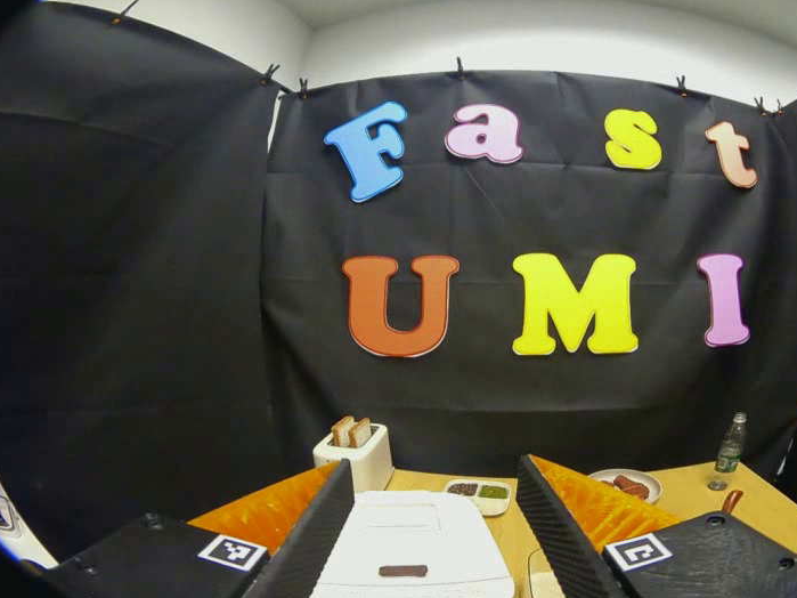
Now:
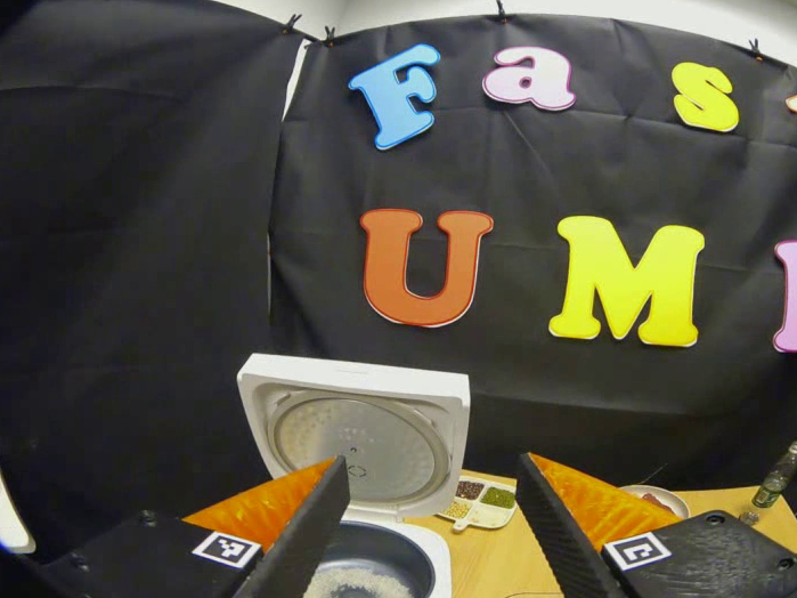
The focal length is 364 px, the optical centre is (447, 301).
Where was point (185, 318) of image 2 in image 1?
[173, 353]
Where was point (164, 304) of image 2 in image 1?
[151, 336]
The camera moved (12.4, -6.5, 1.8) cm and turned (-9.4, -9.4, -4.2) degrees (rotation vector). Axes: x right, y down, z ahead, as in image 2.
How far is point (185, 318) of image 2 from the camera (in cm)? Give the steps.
In image 1: (173, 353)
Lens distortion: too large to triangulate
Depth ≈ 66.5 cm
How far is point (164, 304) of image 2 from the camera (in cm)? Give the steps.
In image 1: (151, 336)
Lens distortion: too large to triangulate
Depth ≈ 62.2 cm
